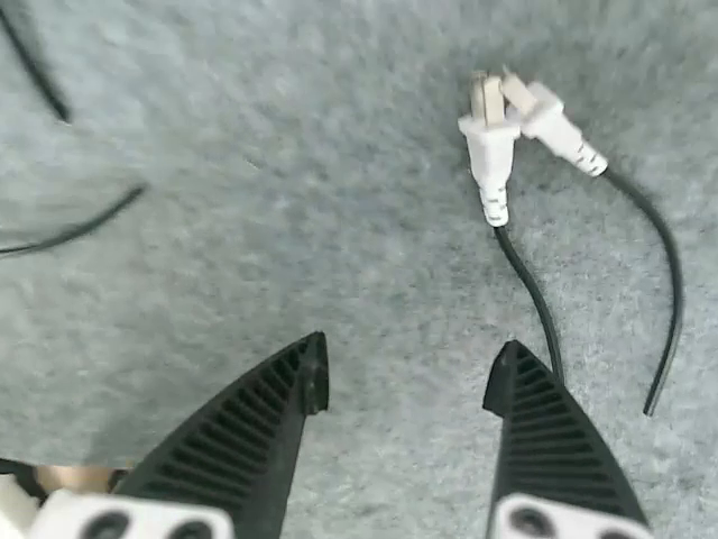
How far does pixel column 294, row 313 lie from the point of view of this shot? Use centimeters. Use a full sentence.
From the viewpoint of this photo, pixel column 294, row 313 is 20 centimeters away.
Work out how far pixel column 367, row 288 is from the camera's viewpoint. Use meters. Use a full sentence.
Along the camera's viewing axis, pixel column 367, row 288 is 0.20 meters out.
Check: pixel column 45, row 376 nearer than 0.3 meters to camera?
Yes.
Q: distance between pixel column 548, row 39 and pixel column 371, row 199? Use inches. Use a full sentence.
The distance from pixel column 548, row 39 to pixel column 371, row 199 is 3 inches.
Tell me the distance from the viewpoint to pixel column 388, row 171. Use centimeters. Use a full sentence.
Pixel column 388, row 171 has a depth from the camera of 19 centimeters.
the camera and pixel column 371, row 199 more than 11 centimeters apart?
Yes.
